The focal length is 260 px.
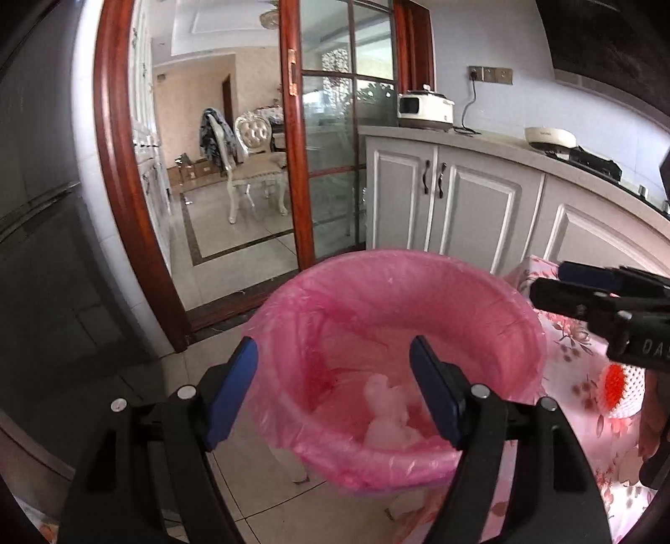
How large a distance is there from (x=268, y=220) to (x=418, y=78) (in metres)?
1.690

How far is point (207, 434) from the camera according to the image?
61 mm

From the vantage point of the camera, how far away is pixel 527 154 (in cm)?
48.3

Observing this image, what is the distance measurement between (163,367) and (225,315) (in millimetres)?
418

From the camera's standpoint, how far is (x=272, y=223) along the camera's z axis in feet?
7.125

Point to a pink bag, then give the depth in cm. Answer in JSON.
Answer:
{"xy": [419, 272], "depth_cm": 29.4}

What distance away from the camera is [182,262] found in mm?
1687

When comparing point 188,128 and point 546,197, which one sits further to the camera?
point 188,128

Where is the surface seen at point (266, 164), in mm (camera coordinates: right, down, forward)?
(-688, -1123, 2395)

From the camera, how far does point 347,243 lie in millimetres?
1496

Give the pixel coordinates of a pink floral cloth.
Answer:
[586, 377]

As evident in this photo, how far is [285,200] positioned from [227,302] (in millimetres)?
1520

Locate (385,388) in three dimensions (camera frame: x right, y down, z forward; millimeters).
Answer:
(63, 140, 295)

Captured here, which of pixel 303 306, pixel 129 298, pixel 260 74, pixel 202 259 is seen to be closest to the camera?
pixel 303 306

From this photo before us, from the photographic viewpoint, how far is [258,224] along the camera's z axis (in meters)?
2.168

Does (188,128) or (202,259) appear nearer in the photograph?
(202,259)

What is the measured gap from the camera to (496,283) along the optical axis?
0.230 meters

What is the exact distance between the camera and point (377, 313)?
1.072ft

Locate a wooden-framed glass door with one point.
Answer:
[302, 168]

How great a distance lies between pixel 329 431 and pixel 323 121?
1228 millimetres
